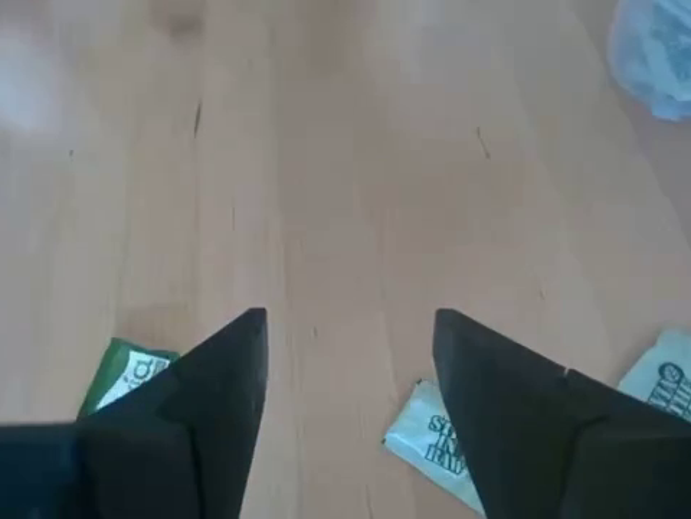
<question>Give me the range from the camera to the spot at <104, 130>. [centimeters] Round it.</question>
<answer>30 cm</answer>
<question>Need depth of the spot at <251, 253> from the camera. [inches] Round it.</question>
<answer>10 in</answer>
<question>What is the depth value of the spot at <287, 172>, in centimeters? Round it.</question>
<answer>27 cm</answer>
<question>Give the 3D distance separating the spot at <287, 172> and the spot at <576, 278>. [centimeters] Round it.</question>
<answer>16 cm</answer>
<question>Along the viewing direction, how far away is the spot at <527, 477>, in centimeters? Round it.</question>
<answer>7 cm</answer>
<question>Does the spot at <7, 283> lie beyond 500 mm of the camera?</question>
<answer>no</answer>
